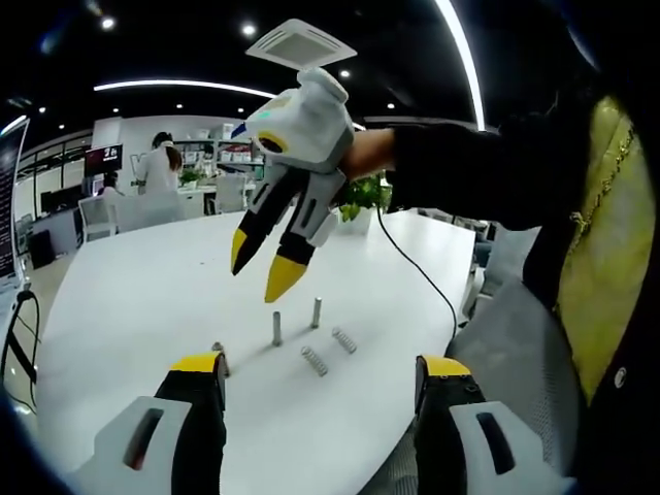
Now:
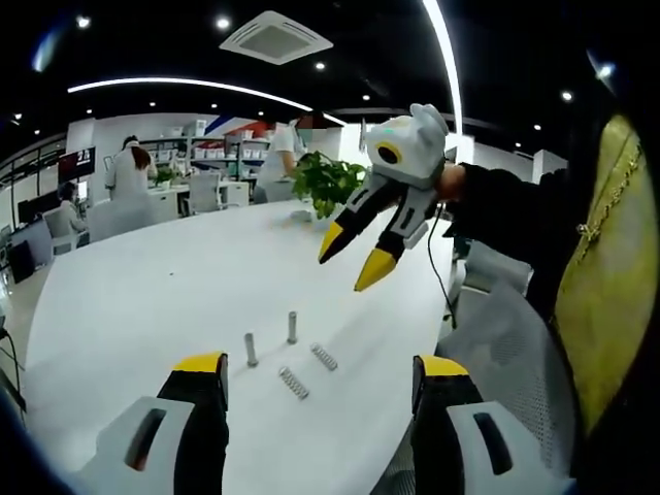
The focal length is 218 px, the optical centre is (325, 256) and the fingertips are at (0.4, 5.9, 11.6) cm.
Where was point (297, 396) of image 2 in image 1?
[318, 375]
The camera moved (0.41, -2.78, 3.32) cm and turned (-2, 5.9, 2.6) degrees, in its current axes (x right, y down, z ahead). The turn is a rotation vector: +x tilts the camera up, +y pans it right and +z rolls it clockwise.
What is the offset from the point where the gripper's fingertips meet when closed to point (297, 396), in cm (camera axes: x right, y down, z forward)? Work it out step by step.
Same point in image 1: (318, 375)
Lens distortion: too large to triangulate
Estimated depth ≈ 23.3 cm
Right of the camera ≈ -3.5 cm
Down from the camera ≈ 17.7 cm
From the fingertips = (right, down, depth) - fingertips = (-3.5, 17.7, 23.3) - (0.4, 5.9, 11.6) = (-3.9, 11.8, 11.7) cm
Would the fingertips close on that exact spot? no
